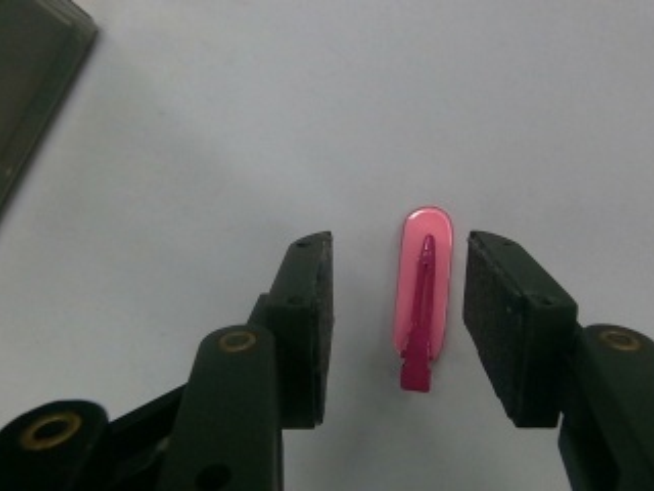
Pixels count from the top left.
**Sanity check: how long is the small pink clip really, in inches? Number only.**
2.1

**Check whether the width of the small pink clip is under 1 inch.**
yes

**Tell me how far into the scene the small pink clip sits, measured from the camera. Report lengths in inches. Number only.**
5.3

